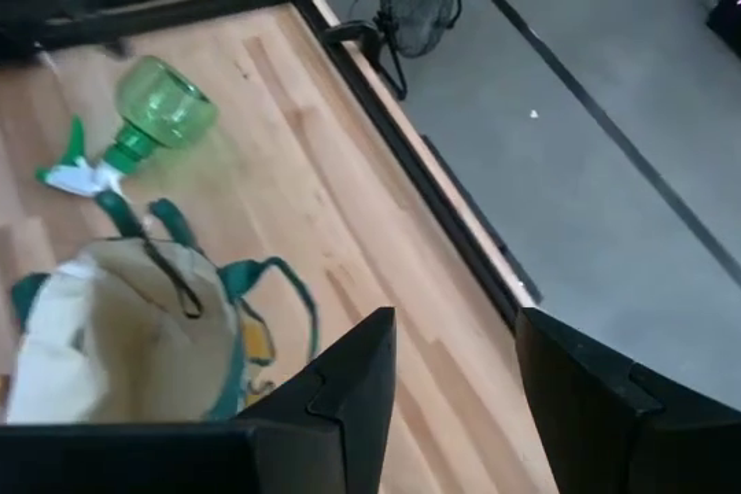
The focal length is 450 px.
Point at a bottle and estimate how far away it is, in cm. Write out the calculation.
Pixel: (168, 110)
Endpoints: (66, 189), (189, 82)
Apparent size = sqrt((189 - 66)**2 + (189 - 82)**2) = 163 px
Actual size ~ 16.4 cm
Depth = focal length * actual size / apparent size = 450 * 16.4 / 163 = 45.3 cm
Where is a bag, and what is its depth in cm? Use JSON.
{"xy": [146, 334], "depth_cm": 37.6}
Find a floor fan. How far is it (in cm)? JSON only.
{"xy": [408, 25], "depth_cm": 169.7}
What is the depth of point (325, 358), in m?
0.075
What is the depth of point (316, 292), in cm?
45.4
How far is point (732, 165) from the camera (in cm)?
193.7
